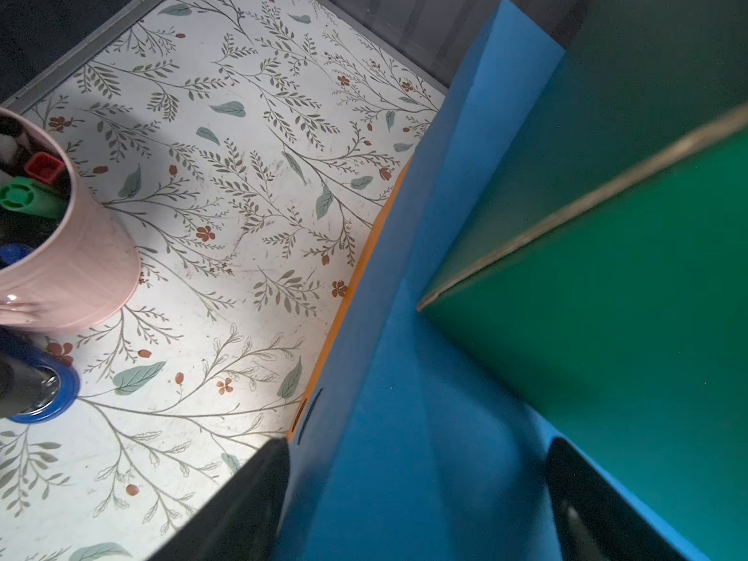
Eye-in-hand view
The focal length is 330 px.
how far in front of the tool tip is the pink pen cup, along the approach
10.3 centimetres
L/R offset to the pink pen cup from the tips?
19.9 centimetres to the left
